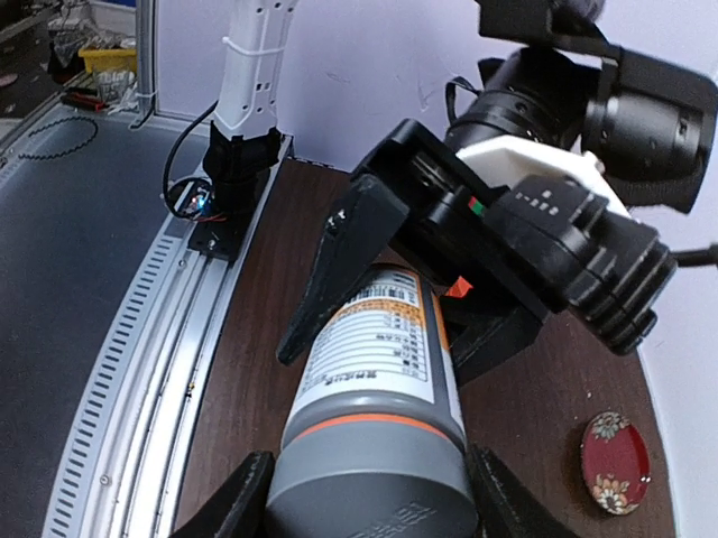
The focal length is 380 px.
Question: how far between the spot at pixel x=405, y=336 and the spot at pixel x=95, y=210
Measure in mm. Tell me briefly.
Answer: ~536 mm

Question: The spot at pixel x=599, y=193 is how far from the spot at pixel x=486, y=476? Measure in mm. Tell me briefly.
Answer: approx 69 mm

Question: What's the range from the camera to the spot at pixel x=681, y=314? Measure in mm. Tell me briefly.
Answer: 527 mm or so.

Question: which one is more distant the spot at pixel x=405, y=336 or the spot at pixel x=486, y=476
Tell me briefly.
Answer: The spot at pixel x=405, y=336 is further.

